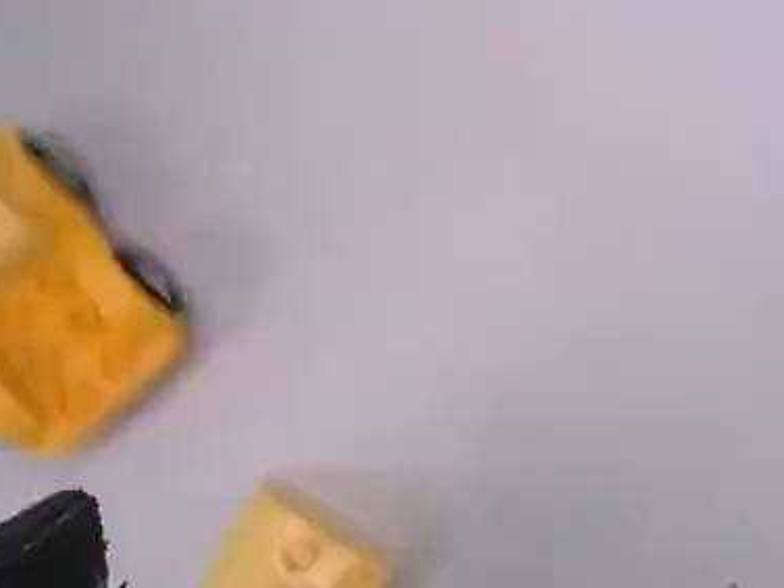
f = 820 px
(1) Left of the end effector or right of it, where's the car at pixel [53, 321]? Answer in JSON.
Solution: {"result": "left"}
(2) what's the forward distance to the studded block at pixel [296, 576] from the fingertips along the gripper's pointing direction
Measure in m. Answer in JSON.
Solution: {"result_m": 0.085}
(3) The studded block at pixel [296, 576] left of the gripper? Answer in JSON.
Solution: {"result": true}
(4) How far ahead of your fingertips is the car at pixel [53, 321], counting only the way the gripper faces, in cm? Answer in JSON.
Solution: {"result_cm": 12.6}
